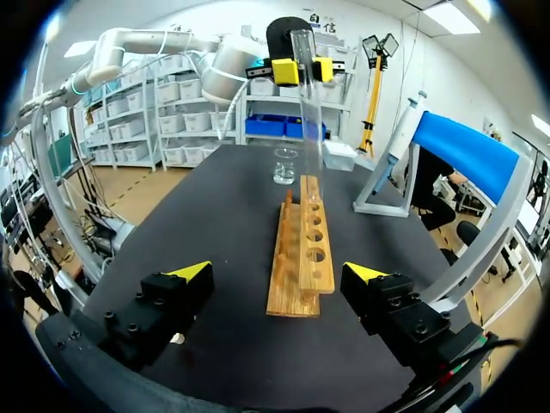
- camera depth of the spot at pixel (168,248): 276 millimetres
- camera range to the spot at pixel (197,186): 459 millimetres
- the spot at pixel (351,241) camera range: 324 millimetres
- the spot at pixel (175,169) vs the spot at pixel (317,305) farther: The spot at pixel (175,169)
